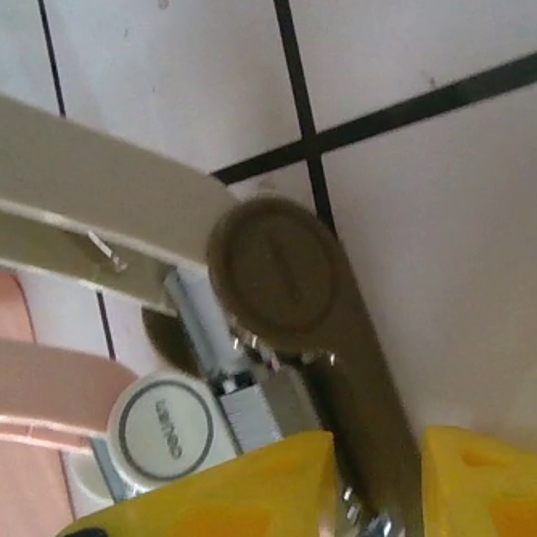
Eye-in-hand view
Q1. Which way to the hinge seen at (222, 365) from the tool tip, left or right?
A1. Left

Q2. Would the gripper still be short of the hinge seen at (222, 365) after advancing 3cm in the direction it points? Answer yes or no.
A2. No

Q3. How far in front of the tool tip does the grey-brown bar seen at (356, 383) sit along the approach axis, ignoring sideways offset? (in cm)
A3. 1.2cm

